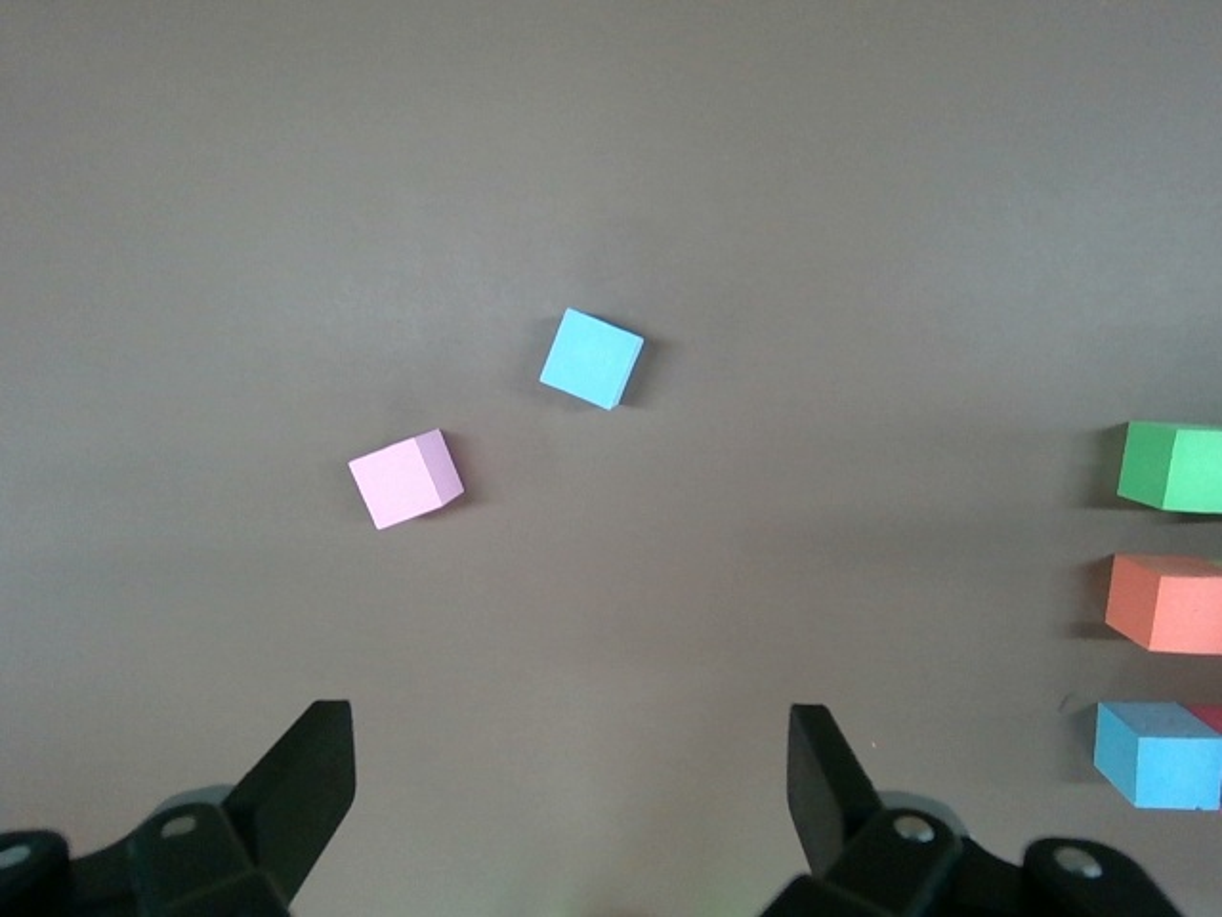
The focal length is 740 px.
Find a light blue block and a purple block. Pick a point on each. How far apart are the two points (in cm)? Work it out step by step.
Light blue block: pixel (592, 358), depth ≈ 56.0 cm
Purple block: pixel (405, 478), depth ≈ 59.1 cm
Difference in the image plane ≈ 17.6 cm
Depth difference = 59.1 − 56.0 = 3.1 cm
Straight-line distance = √(difference in the image plane² + depth difference²) = √(17.6² + 3.1²) = 17.9 cm
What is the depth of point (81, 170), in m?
0.645
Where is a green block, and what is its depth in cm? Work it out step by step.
Pixel: (1173, 459)
Edges: (1168, 509), (1173, 425)
Apparent size = √((1173 − 1168)² + (509 − 425)²) = 84 px
Actual size ≈ 6.1 cm
Distance from the camera = focal length × actual size / apparent size = 740 × 6.1 / 84 = 53.7 cm
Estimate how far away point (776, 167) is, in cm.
58.3
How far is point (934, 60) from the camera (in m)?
0.559
